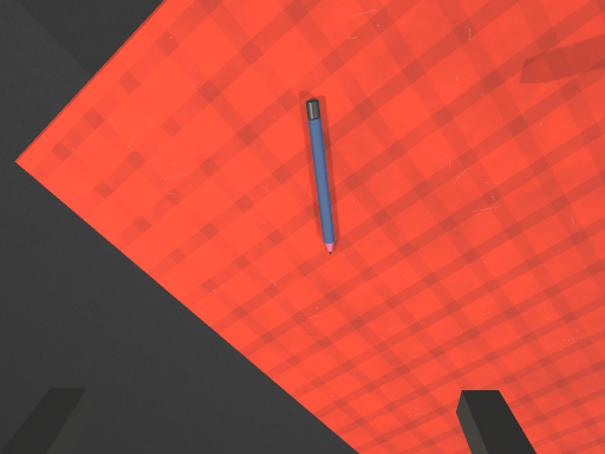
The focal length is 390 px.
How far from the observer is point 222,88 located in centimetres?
28.2

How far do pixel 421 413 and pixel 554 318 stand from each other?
17.6 centimetres

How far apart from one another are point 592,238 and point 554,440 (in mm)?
277

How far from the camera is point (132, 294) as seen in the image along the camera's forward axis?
1489 millimetres

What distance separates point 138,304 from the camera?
1.510m

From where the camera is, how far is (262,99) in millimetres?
285

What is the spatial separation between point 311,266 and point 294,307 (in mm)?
50

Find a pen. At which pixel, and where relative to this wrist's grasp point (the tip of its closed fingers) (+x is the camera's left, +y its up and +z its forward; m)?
(320,172), offset (-0.022, 0.091, 0.191)

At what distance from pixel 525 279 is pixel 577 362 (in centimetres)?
13.1

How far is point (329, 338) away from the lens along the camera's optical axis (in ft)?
1.280

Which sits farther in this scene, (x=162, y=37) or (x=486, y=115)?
(x=486, y=115)

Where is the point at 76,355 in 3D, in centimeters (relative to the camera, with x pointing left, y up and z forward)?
(95.3, -54.0, 163.5)

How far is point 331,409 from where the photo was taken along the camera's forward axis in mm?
438

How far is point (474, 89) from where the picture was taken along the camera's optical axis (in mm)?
281

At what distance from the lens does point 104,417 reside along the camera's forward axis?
181.5 cm

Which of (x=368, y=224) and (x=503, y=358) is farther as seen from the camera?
(x=503, y=358)

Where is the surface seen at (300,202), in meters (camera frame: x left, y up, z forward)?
(0.001, 0.020, 0.322)

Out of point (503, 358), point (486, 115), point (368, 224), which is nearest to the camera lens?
point (486, 115)
